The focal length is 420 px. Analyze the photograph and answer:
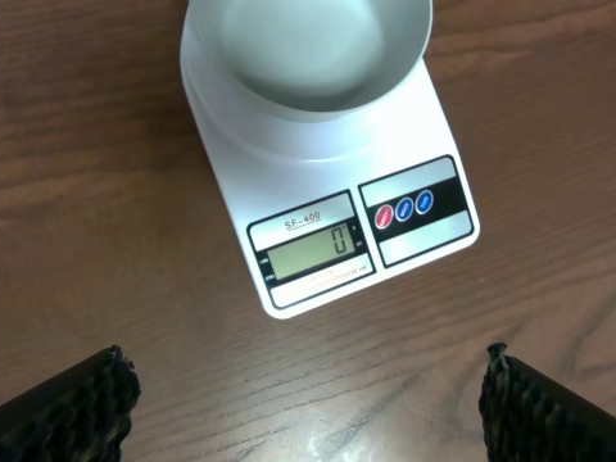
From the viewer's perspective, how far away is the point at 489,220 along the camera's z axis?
0.964 ft

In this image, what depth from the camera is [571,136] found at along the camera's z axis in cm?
31.0

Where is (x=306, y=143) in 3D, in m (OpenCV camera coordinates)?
(-0.001, -0.050, 0.238)

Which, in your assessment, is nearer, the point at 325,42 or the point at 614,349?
the point at 325,42

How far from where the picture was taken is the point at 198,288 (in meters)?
0.261

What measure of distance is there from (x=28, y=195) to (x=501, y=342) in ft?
1.052

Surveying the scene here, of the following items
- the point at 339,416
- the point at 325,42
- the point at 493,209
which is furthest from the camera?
the point at 493,209

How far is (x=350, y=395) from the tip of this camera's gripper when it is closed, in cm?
19.0

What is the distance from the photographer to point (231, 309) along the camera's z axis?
0.263m

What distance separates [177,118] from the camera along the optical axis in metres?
0.268

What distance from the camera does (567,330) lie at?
29.5 centimetres

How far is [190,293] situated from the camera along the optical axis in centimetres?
26.0

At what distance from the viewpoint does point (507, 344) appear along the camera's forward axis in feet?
0.944

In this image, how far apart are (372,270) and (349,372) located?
0.227 feet

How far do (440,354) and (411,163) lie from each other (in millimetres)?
130

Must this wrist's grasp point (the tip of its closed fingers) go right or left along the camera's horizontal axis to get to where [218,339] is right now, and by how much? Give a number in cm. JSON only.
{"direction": "left", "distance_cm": 5.6}

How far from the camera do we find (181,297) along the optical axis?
0.259 meters

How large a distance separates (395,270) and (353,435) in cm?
11.0

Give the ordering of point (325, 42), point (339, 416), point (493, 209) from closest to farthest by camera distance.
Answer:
1. point (325, 42)
2. point (339, 416)
3. point (493, 209)

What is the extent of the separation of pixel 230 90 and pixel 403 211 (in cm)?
12.7

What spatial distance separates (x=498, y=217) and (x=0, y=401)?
1.102ft

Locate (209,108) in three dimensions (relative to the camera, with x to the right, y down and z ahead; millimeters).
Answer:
(-54, -68, 231)

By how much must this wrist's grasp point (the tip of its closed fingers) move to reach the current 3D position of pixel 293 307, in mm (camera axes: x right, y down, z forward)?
(-9, 12, 158)

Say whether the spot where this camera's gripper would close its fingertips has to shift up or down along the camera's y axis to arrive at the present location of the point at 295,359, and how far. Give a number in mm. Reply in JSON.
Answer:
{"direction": "down", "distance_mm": 48}

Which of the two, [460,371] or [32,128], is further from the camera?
[460,371]

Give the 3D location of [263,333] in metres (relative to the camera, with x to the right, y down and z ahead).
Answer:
(-0.028, 0.065, 0.264)
